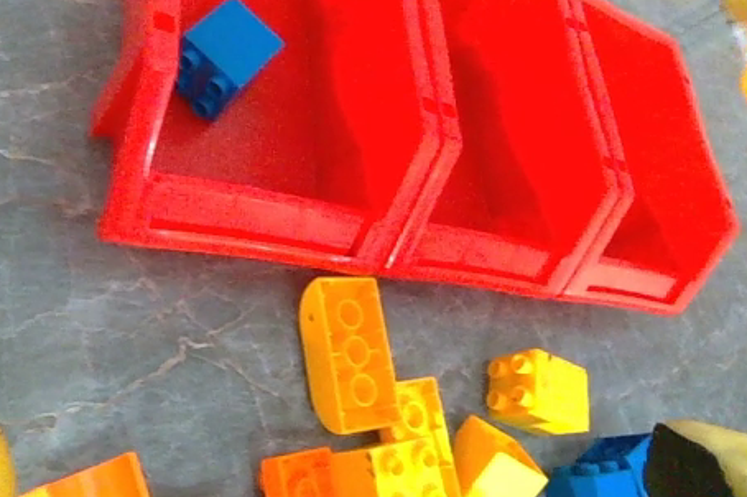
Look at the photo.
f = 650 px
Which is horizontally closer to the image's right edge, the yellow lego at <501, 479> or the blue lego at <227, 50>?
the yellow lego
Which way does the blue lego at <227, 50> travel if it's shoved inward, toward the photo's middle, left or right?
right
A curtain is raised over the photo from its bottom edge. Which of the blue lego at <227, 50> or the yellow lego at <501, 479> gets covered first?
the yellow lego
Suppose you trimmed away the right half of the picture. Would most of the yellow lego at <501, 479> remain?
no
